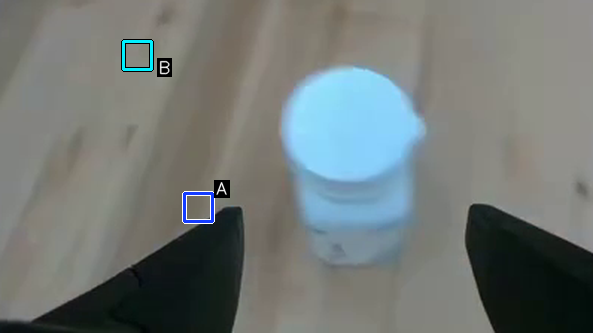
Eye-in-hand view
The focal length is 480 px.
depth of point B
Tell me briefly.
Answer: Somewhere near 26.4 centimetres.
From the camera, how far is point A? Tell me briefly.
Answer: About 22.5 centimetres.
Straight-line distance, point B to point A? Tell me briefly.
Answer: Around 9.8 centimetres, point to point.
